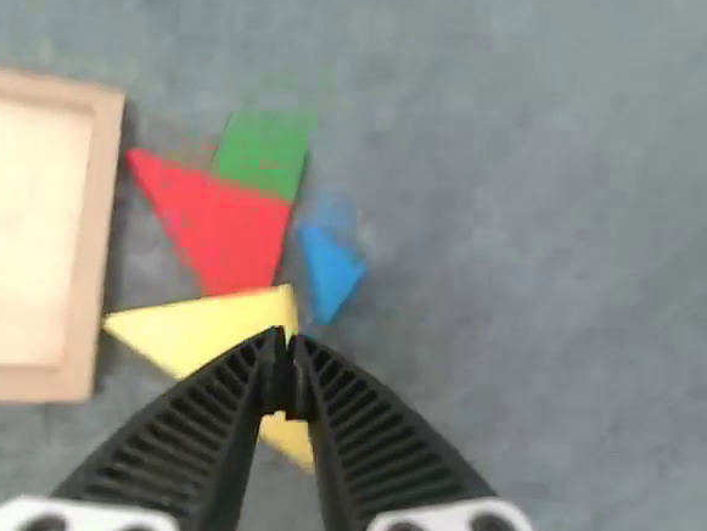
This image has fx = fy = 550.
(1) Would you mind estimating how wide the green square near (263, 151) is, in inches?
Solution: 1.6 in.
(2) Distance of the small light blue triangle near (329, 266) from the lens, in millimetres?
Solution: 230 mm.
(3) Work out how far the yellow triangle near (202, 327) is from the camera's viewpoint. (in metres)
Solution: 0.205 m.
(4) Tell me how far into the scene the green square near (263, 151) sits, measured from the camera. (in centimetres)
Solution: 24.3 cm.
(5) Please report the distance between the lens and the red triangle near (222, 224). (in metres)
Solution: 0.222 m.
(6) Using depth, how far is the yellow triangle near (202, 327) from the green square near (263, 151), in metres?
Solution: 0.083 m.
